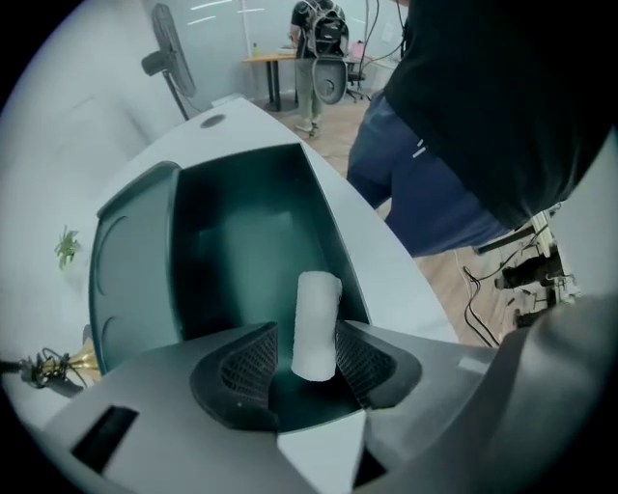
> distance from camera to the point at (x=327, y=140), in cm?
133.3 cm.
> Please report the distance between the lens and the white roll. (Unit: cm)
11.0 cm.
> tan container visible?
No.
